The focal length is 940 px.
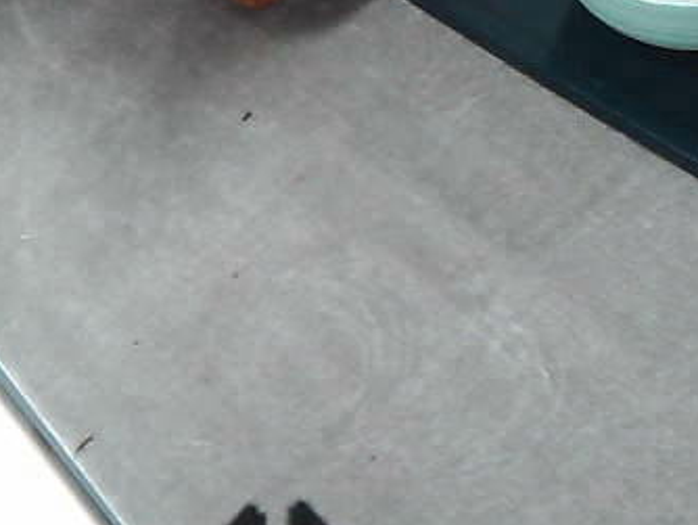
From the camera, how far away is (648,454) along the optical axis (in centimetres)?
31.6

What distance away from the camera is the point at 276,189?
0.40 m

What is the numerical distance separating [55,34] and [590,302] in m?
0.30

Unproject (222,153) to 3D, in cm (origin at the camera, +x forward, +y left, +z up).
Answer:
(41.4, 5.6, 4.8)

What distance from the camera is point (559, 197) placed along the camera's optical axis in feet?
1.20

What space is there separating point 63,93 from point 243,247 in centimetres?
13.9

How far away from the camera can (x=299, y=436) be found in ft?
1.14

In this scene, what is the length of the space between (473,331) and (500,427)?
3.7 centimetres

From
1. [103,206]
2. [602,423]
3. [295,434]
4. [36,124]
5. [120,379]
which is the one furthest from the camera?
[36,124]

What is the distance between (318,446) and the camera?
13.53 inches

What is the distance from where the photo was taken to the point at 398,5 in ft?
1.39

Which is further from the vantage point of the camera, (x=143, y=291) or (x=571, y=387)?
(x=143, y=291)

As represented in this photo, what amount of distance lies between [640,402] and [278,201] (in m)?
0.16

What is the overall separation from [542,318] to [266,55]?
179mm

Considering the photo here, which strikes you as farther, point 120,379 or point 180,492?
point 120,379

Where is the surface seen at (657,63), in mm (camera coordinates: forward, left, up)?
(376, -117, 75)

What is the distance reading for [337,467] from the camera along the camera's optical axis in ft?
1.11

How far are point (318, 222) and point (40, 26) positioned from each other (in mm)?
202

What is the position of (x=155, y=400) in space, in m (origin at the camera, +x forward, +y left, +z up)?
(0.368, 0.077, -0.055)

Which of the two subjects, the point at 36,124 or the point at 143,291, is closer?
the point at 143,291

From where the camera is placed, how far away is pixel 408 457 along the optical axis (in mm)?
334

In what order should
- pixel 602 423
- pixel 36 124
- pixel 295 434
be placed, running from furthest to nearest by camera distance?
pixel 36 124 > pixel 295 434 > pixel 602 423

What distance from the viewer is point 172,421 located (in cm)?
36.2
